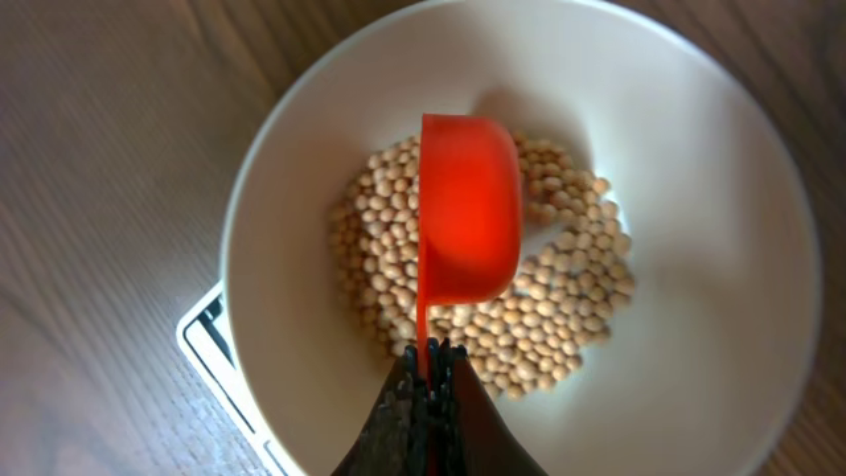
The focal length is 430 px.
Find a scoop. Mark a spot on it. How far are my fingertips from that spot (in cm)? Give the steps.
Where the fingertips would meet: pixel (417, 393), depth: about 9.5 cm
Scoop: pixel (468, 250), depth: about 11.2 cm
Forward = object depth - fingertip depth = 11.2 - 9.5 = 1.7 cm
Right of the fingertips: about 1.3 cm
Down from the fingertips: about -3.1 cm
Straight-line distance = sqrt(forward^2 + right^2 + down^2) = sqrt(1.7^2 + 1.3^2 + (-3.1)^2) = 3.8 cm
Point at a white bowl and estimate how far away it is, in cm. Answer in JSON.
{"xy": [677, 402], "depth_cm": 13.8}
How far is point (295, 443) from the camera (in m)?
0.13
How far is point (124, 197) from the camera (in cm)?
25.0
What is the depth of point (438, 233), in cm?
11.1
